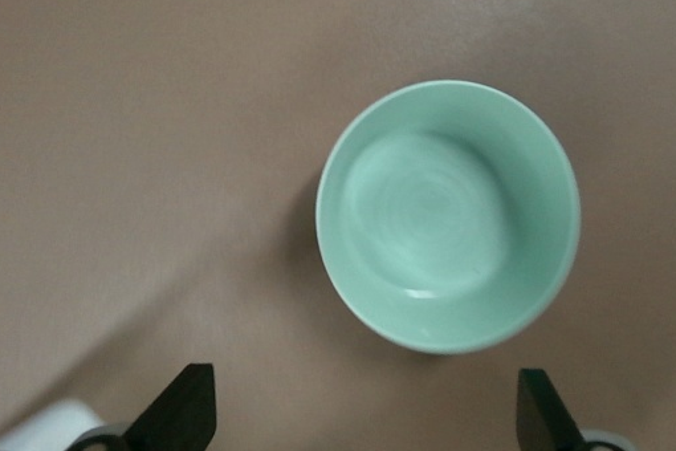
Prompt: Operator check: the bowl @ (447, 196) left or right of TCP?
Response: Right.

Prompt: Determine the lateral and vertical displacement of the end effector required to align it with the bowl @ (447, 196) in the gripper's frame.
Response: Right: 3.5 cm / up: 5.6 cm.

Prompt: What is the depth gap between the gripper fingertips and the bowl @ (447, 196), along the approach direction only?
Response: 11.2 cm.

